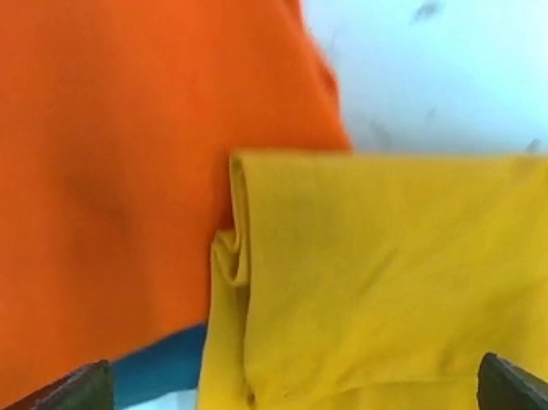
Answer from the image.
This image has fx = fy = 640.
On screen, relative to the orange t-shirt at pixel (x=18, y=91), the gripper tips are lower.
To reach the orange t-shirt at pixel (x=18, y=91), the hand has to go left.
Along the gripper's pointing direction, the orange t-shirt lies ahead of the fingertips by 7 cm.
